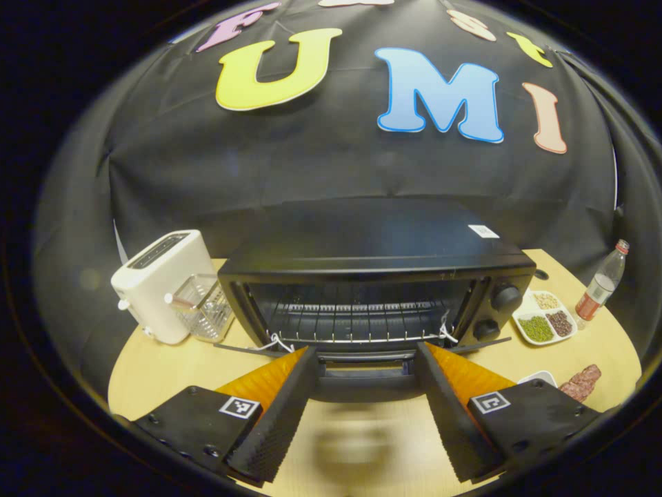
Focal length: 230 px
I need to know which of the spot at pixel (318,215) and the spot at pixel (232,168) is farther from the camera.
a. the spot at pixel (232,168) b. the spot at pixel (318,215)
a
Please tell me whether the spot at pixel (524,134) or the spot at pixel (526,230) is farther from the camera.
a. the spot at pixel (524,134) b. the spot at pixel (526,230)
b
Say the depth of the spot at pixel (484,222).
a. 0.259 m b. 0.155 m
a
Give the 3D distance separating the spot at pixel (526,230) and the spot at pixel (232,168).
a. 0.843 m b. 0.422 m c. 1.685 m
a
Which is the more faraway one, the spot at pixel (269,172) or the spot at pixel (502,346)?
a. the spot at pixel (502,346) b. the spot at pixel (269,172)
b
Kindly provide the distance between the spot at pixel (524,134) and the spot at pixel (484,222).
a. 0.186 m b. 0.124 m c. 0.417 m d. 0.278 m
c
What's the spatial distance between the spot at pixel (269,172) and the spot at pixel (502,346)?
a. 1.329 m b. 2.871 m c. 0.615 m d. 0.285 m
c
